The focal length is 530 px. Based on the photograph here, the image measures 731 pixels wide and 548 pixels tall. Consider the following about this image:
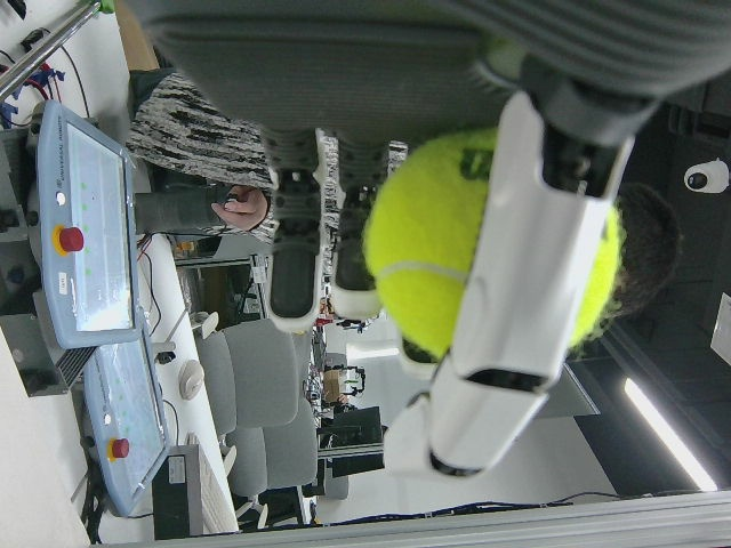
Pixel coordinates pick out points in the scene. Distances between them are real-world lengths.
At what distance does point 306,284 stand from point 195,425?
126.2 cm

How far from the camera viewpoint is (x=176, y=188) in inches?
41.44

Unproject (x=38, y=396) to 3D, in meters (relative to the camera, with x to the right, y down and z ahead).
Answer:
(-0.440, 0.167, 0.704)

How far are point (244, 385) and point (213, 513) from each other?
2.797 ft

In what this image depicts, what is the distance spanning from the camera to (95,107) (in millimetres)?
934

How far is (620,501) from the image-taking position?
65.4 centimetres

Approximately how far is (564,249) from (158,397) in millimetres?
1052

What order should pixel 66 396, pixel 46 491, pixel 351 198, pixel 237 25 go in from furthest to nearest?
pixel 66 396 > pixel 46 491 > pixel 351 198 > pixel 237 25

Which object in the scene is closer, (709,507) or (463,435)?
(463,435)

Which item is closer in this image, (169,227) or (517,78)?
(517,78)

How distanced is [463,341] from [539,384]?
0.047 feet

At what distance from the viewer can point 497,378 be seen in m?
0.084

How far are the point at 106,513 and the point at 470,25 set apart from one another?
3.244 feet

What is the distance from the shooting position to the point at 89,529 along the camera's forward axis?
0.786 metres

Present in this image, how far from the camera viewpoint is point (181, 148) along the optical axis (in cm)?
97.1

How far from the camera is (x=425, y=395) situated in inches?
4.06

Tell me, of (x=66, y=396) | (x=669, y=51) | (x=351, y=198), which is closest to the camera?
(x=669, y=51)

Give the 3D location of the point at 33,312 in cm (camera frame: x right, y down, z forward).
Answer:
(-40.1, 4.9, 63.3)

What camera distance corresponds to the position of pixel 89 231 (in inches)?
27.35

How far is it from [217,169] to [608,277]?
3.093 feet

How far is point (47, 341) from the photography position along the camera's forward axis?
632mm

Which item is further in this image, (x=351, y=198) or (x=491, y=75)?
(x=351, y=198)

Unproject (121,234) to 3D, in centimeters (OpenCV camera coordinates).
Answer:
(-36.6, -5.5, 78.7)
